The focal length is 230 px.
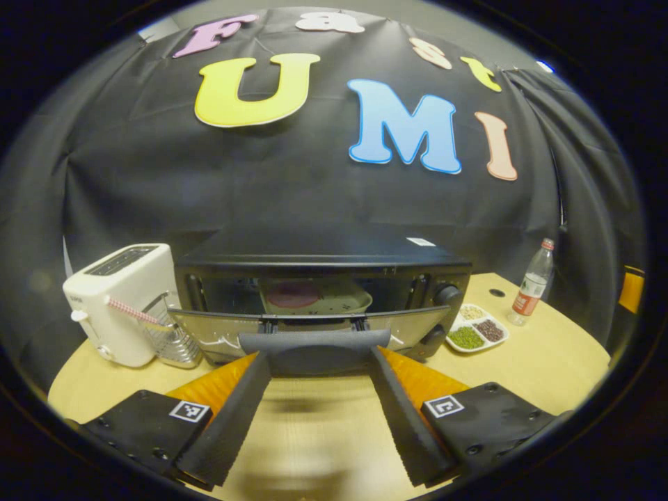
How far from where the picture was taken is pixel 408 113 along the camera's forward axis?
1.730ft

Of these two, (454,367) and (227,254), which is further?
(454,367)

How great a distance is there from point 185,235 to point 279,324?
0.538m

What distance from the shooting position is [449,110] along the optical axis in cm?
54.2

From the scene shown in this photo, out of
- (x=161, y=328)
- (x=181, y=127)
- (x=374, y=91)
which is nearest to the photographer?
(x=161, y=328)

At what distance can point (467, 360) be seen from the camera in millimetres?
287

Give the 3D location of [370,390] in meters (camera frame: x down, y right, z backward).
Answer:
(0.212, 0.055, -0.241)

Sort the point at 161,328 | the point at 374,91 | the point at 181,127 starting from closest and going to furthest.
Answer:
the point at 161,328 → the point at 181,127 → the point at 374,91

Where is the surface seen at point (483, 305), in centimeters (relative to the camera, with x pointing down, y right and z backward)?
(15.6, 39.3, -46.9)

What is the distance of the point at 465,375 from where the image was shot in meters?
0.254

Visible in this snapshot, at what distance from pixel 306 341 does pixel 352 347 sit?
3.2 cm

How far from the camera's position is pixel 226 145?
0.463 metres

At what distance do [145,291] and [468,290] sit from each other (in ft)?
2.482

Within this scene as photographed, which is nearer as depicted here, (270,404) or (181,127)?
(270,404)

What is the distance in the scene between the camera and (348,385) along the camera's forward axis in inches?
9.97

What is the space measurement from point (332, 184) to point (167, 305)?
1.595ft

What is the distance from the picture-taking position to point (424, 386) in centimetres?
8.5

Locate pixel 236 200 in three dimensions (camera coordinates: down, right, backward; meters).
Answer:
(-0.147, -0.247, -0.521)

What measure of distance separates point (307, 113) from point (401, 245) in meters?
0.473

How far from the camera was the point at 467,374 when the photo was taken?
0.255m

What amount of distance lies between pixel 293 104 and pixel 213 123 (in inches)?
8.59

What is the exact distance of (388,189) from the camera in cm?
58.5
